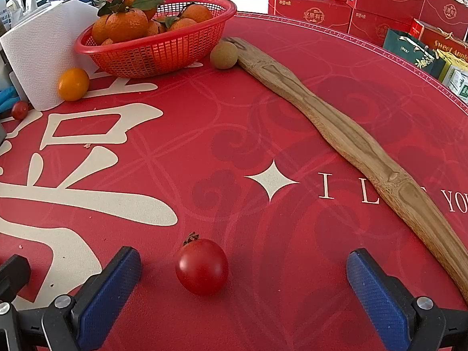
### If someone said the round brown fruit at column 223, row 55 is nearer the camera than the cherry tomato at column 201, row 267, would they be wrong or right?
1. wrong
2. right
1.

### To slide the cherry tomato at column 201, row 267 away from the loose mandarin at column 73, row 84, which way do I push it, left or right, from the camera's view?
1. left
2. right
2.

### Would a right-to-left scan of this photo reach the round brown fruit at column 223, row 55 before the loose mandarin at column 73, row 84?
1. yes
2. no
1.

